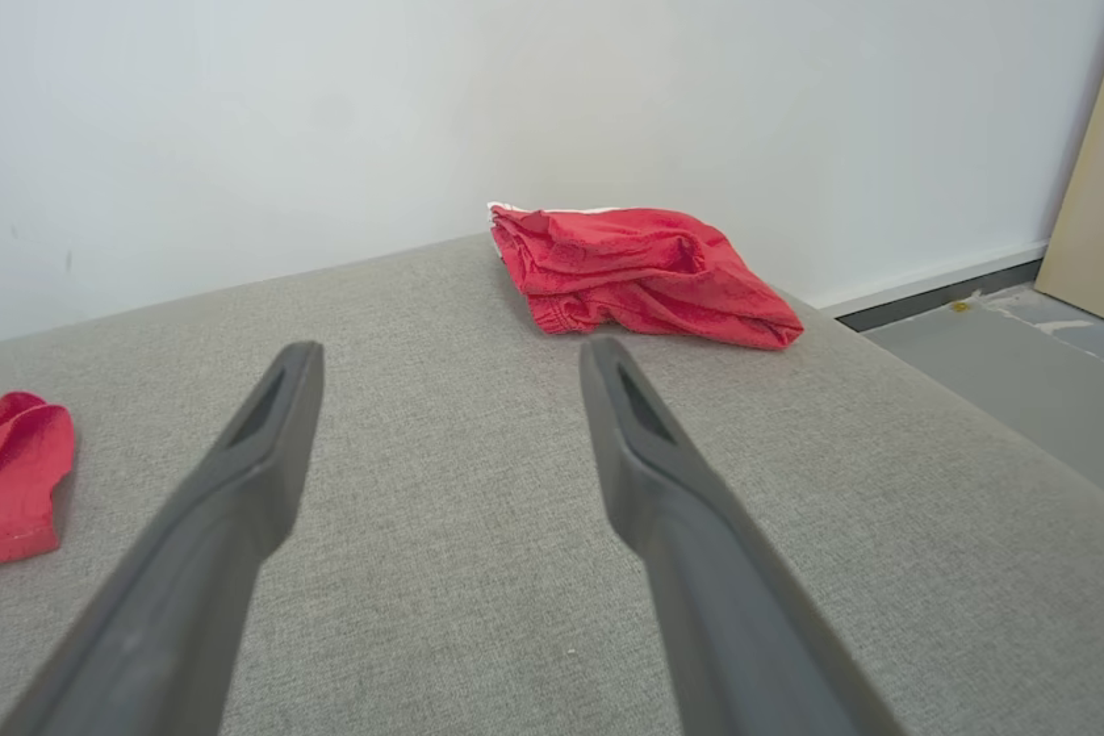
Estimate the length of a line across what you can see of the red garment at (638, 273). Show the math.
Physical span: about 13.9 cm
Edge pixels: (505, 264), (764, 283)
Span in pixels = sqrt((764 - 505)^2 + (283 - 264)^2) = 260 px
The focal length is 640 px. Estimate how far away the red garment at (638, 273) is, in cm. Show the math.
Depth = focal length * physical span / span in pixels = 640 * 13.9 / 260 = 34.2 cm
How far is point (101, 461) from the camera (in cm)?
29.6
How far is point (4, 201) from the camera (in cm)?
54.7
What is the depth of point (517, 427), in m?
0.297
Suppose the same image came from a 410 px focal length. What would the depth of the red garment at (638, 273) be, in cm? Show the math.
Depth = focal length * physical span / span in pixels = 410 * 13.9 / 260 = 21.9 cm
